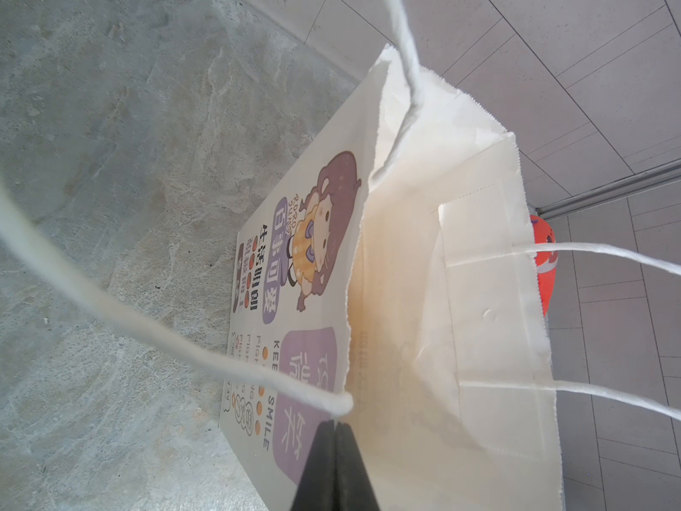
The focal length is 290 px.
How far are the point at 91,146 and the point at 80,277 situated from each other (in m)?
0.131

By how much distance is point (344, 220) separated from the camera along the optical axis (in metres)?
0.116

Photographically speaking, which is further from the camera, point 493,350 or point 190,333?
point 190,333

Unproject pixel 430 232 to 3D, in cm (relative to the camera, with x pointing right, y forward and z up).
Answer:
(7.9, 25.3, 1.8)

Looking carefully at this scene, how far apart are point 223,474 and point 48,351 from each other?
0.198 m

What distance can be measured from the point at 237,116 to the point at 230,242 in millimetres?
166

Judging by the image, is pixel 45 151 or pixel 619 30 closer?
pixel 45 151

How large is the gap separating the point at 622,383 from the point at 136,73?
1.067m

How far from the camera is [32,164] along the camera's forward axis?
26.0 cm

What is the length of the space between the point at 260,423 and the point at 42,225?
26.9cm

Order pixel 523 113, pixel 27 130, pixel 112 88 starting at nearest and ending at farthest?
pixel 27 130
pixel 112 88
pixel 523 113

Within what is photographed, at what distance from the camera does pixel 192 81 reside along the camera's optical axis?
363 millimetres

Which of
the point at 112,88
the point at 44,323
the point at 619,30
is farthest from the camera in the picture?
the point at 619,30

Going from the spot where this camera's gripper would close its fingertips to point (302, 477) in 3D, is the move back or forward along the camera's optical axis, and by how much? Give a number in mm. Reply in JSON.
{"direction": "back", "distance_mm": 26}

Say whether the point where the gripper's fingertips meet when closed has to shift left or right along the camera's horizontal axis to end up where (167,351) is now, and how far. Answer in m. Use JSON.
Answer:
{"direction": "left", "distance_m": 0.170}

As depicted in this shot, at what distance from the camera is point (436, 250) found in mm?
247

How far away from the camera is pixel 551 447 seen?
182 millimetres

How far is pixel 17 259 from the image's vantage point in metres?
0.239

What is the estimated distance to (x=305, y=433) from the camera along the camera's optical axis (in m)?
0.112

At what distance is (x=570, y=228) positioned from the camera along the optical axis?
866 millimetres

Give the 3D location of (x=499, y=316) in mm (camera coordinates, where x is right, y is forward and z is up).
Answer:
(113, 205, -41)

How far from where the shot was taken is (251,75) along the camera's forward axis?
1.361 feet

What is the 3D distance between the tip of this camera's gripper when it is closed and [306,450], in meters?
0.026

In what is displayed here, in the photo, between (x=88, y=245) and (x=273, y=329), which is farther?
(x=88, y=245)

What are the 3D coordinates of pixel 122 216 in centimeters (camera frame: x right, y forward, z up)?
(-22.5, 29.0, 3.8)

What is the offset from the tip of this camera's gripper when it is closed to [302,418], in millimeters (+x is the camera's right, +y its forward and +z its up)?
(-12, 24, -9)

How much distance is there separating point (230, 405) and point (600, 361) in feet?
2.907
